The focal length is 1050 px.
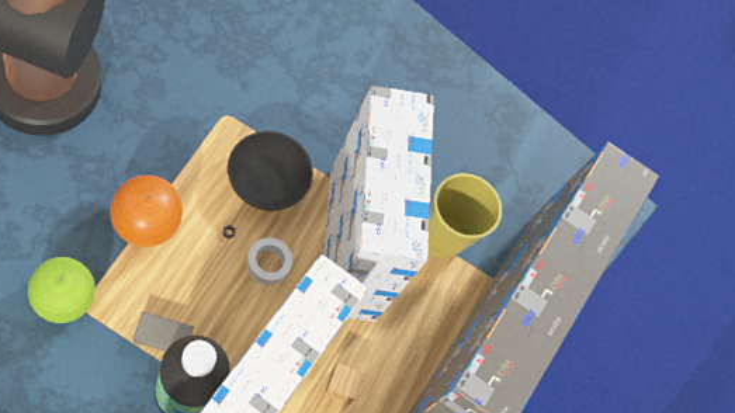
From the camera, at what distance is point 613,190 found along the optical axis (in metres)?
1.05

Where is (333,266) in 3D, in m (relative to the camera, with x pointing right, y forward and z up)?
(-0.031, 0.956, -0.054)

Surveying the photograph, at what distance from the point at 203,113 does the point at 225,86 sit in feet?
0.15

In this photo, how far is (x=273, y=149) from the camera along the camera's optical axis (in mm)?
1196

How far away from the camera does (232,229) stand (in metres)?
1.16

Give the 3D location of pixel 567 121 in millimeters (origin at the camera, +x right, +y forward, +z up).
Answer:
(382, 2066, 164)

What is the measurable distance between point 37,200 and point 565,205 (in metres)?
0.56

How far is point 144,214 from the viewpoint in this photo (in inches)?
42.16

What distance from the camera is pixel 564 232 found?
1024 millimetres

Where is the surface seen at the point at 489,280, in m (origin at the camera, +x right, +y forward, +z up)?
(0.137, 1.208, -0.083)

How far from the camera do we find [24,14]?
0.99 meters

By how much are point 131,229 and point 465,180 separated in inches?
14.23

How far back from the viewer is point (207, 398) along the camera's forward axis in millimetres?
974

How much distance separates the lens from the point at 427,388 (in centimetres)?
110.9

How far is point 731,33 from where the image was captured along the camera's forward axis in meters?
2.24
